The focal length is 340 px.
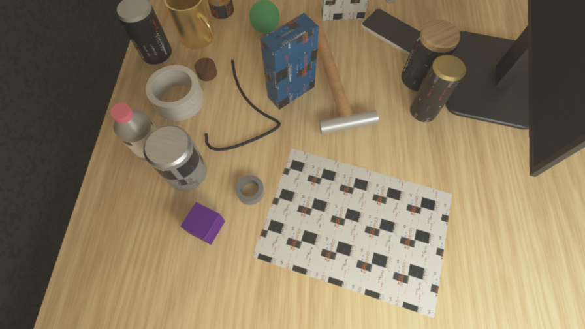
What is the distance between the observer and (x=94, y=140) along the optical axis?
797 mm

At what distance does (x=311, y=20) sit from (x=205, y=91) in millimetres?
265

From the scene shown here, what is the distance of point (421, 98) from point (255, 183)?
13.12 inches

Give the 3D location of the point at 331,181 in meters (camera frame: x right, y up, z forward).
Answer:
(0.070, -0.030, 0.618)

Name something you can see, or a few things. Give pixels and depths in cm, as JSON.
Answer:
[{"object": "phone", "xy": [391, 30], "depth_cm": 75.5}, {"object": "cube", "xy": [203, 223], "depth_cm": 54.2}, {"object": "can", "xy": [437, 87], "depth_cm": 57.0}, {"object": "mug", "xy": [191, 22], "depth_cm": 68.5}]

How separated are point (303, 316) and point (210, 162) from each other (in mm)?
312

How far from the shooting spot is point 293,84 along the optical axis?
0.64m

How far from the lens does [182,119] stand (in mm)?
673

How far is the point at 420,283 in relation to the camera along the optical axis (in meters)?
0.54

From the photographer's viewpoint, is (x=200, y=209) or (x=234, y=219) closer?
(x=200, y=209)

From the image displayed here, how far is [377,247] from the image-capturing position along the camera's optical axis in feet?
1.86

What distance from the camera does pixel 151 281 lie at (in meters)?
0.55

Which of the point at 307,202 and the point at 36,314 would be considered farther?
the point at 36,314

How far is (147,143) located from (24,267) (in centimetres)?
34.5

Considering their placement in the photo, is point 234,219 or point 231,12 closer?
point 234,219

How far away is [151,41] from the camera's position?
0.68 meters

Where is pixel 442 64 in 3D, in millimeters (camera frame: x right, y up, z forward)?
(243, 162, 556)

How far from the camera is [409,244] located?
57.0 centimetres
